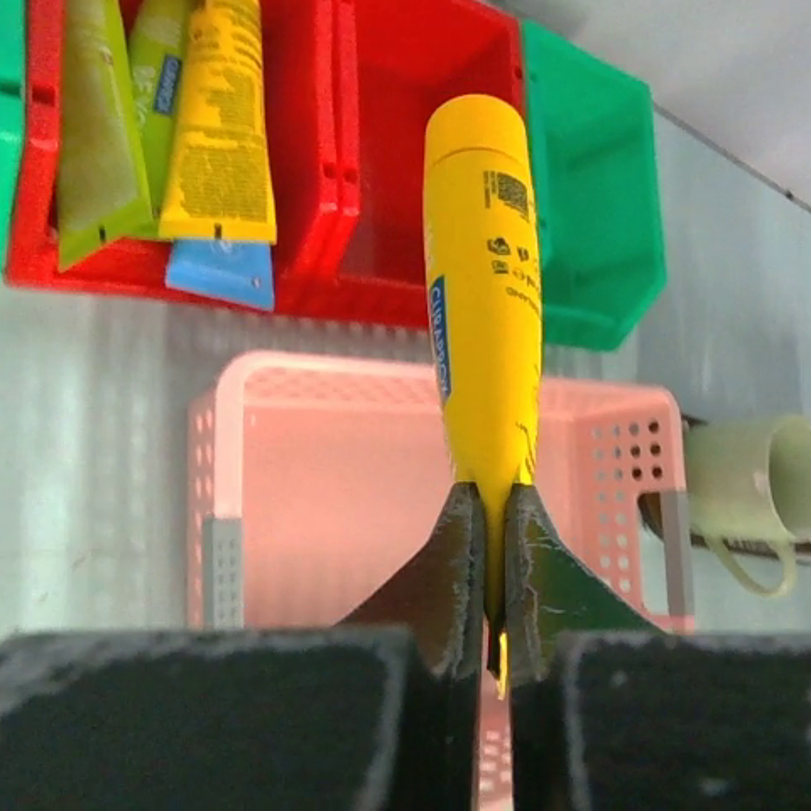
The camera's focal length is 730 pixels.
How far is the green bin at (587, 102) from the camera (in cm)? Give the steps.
Real span ≈ 19.2 cm
Edge pixels: (585, 53), (608, 349)
Span in pixels = √((608 - 585)² + (349 - 53)²) = 297 px
Depth = focal length · real span / span in pixels = 730 · 19.2 / 297 = 47.2 cm
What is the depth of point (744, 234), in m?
0.725
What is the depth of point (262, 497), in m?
0.366
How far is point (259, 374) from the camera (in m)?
0.302
